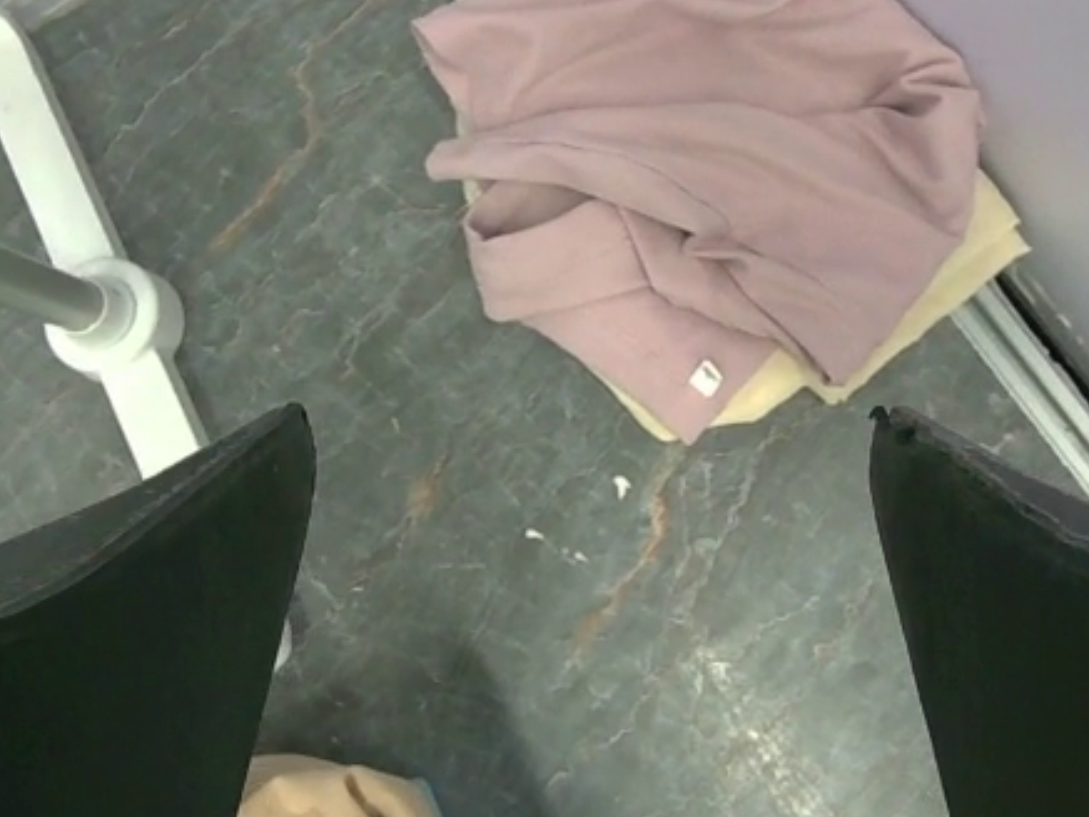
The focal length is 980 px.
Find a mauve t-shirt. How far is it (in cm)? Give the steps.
Location: (726, 153)
Endpoints: (477, 287), (934, 38)
Apparent size = sqrt((934 - 477)**2 + (287 - 38)**2) = 520 px
True size ~ 25.0 cm
Depth = focal length * true size / apparent size = 980 * 25.0 / 520 = 47.1 cm
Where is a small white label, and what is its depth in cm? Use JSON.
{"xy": [706, 377], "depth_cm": 43.4}
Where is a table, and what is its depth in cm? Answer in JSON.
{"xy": [626, 579], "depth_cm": 45.5}
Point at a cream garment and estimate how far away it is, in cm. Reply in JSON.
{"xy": [975, 262], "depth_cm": 47.6}
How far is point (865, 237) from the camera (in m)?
0.44
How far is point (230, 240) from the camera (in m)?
0.50
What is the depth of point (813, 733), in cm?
43.8
